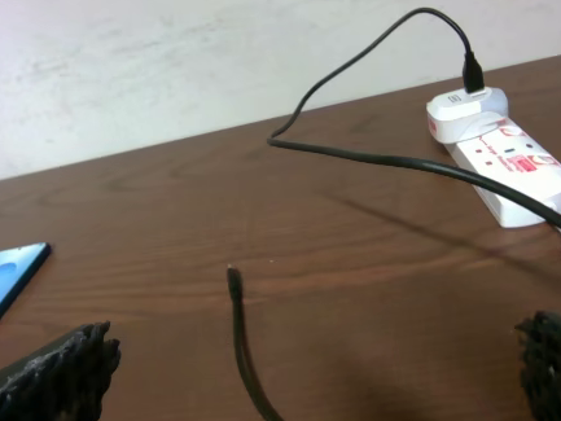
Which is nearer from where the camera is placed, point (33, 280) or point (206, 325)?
point (206, 325)

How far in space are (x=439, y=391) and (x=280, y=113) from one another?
0.46 meters

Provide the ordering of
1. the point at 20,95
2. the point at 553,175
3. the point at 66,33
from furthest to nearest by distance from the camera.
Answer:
the point at 20,95 > the point at 66,33 > the point at 553,175

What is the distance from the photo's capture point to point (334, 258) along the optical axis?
34.0 cm

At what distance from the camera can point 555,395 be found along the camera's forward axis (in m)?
0.08

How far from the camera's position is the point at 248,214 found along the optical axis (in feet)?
1.40

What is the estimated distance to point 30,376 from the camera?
7.8cm

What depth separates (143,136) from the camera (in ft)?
2.13

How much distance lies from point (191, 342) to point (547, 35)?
569 millimetres

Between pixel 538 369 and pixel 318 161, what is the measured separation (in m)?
0.40

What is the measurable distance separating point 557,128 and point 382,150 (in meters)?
0.17

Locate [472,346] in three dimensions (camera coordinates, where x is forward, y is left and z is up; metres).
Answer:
(0.246, -0.115, -0.081)

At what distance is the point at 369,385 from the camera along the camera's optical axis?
246 mm

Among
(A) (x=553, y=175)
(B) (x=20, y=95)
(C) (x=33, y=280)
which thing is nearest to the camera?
(A) (x=553, y=175)

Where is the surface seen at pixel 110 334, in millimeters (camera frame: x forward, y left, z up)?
(344, 135, -99)

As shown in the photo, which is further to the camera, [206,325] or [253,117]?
[253,117]

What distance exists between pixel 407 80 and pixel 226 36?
0.25 meters

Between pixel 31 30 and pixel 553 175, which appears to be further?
pixel 31 30

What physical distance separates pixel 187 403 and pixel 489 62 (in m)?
0.55

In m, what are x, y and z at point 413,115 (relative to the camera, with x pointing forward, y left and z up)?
(0.498, -0.162, 0.115)

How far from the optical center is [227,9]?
1.754 feet

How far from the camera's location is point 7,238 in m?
0.53

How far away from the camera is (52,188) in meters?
0.62
